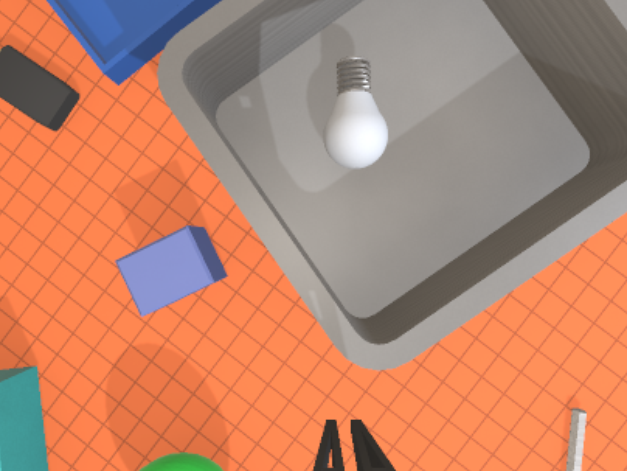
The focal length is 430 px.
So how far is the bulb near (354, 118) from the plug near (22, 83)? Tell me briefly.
Looks like 125 mm.
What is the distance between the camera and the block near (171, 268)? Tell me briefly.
140 mm, roughly.
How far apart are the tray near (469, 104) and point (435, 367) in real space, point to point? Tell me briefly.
Somewhere around 99 mm.
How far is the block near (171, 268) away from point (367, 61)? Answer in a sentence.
It's about 96 mm.
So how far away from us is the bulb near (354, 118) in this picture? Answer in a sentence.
The camera is 140 mm from the bulb near (354, 118).
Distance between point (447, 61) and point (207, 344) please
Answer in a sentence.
I get 140 mm.
